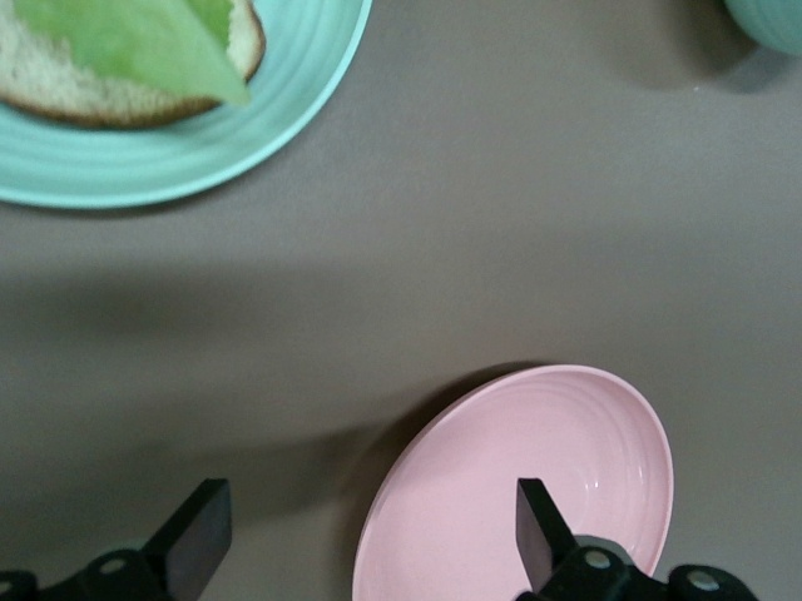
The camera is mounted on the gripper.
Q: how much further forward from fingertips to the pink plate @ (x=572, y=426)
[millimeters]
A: Approx. 109 mm
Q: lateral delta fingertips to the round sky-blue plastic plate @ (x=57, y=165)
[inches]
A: Left 4.1 in
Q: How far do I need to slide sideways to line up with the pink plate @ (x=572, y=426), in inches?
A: Right 4.1 in
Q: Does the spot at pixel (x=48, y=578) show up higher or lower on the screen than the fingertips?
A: Lower
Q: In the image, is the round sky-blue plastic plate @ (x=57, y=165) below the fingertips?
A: No
